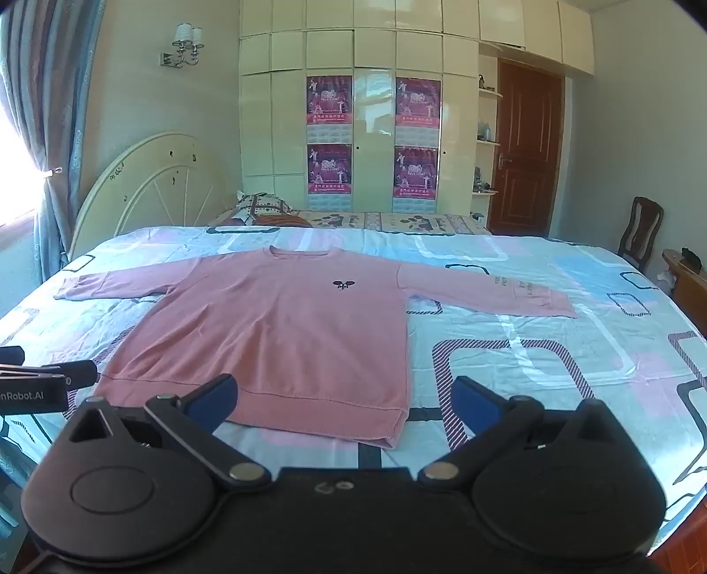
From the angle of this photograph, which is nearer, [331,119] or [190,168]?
[190,168]

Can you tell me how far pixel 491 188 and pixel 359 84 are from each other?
1.697 m

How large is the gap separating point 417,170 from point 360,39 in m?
1.292

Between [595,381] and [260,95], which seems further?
[260,95]

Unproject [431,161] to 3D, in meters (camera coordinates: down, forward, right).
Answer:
(-1.228, 2.639, 0.743)

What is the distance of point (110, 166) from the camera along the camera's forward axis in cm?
108.8

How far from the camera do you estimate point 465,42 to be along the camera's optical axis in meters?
2.041

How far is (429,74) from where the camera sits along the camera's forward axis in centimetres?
224.3

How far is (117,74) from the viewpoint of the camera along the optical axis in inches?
38.66

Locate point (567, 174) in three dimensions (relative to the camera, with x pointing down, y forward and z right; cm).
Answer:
(-143.5, 291.1, 249.3)

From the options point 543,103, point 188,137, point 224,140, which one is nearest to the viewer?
point 188,137

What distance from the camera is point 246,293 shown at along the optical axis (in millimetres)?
643

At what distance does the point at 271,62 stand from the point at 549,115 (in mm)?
2874

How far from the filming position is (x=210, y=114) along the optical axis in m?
1.975

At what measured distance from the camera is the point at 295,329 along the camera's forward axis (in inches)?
21.25

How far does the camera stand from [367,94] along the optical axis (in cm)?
237.1

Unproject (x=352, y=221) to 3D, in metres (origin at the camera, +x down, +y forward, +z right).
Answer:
(-0.527, 2.138, 0.041)

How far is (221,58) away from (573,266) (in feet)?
8.769

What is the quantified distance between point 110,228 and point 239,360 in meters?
1.192

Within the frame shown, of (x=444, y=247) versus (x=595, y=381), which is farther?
(x=444, y=247)

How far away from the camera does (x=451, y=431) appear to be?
14.00 inches

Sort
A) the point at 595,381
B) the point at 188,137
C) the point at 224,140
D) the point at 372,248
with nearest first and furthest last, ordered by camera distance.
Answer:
the point at 595,381, the point at 372,248, the point at 188,137, the point at 224,140

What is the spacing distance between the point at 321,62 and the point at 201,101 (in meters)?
1.087
